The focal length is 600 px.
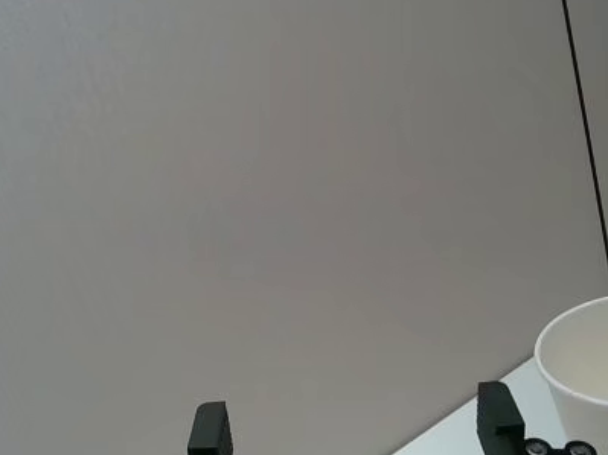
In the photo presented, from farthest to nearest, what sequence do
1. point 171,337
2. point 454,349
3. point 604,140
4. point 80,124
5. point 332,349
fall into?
point 604,140
point 454,349
point 332,349
point 171,337
point 80,124

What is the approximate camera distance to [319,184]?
0.352 meters

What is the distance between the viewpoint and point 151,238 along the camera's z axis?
1.031 feet

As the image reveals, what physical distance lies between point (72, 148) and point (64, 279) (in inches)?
2.52

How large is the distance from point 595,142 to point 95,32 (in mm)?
360

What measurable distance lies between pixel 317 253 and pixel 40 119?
0.541 feet

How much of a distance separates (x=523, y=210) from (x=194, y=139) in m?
0.243

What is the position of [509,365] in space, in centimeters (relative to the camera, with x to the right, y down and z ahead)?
(15.4, 10.3, 44.3)

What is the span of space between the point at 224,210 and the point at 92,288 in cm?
7.8

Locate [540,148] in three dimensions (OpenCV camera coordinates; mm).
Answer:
(170, -57, 424)

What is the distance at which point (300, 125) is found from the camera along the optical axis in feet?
1.120

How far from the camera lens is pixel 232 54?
0.318 m

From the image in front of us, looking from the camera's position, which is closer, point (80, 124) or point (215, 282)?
point (80, 124)

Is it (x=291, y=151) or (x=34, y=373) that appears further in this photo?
(x=291, y=151)

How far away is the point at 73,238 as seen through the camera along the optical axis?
298mm

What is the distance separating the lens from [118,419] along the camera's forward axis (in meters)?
0.321

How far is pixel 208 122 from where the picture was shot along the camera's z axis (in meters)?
0.318

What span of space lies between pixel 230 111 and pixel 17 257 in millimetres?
127

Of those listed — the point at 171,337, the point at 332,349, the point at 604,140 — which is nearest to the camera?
the point at 171,337

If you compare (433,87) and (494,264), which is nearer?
(433,87)

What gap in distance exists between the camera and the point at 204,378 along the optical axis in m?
0.339

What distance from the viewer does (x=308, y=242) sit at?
1.164 feet

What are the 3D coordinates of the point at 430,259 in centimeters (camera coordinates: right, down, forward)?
(8.4, 2.1, 39.6)
